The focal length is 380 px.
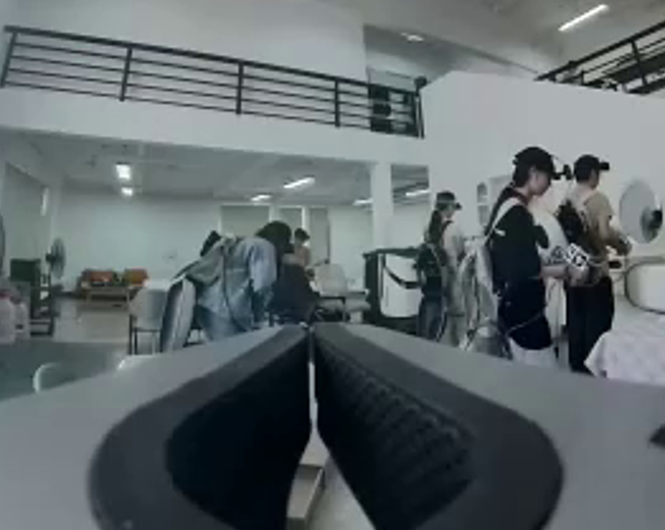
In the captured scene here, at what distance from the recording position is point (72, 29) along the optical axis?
3.344 meters

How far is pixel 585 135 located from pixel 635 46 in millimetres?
1999

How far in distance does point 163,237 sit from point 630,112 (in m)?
7.417

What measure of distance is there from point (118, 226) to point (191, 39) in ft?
13.484

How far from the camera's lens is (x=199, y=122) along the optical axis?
13.098 feet

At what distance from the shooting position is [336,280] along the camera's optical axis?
472.2 cm

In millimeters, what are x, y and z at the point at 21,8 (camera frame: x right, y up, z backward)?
(-3826, 2804, -3030)

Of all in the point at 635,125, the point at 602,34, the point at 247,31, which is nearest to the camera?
the point at 635,125

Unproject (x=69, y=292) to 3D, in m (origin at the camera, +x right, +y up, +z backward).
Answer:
(-4.725, -0.789, -6.360)

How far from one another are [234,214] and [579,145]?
6.187 meters

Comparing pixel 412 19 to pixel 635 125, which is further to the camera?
pixel 412 19

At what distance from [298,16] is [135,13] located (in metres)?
2.301

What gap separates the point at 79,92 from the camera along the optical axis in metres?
3.501

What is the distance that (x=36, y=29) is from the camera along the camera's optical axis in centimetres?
310.3

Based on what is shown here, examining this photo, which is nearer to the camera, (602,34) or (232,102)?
(232,102)

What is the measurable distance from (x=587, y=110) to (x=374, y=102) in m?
2.992

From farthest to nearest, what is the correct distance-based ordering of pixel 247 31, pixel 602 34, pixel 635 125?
pixel 602 34 > pixel 247 31 > pixel 635 125

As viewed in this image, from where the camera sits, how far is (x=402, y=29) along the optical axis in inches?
211.08

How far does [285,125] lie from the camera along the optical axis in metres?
4.493

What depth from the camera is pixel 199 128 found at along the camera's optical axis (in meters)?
4.001

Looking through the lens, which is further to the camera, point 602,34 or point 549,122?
point 602,34

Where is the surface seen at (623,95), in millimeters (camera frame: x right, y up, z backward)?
(2877, 1411, -3015)

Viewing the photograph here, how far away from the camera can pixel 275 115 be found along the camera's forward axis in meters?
4.592
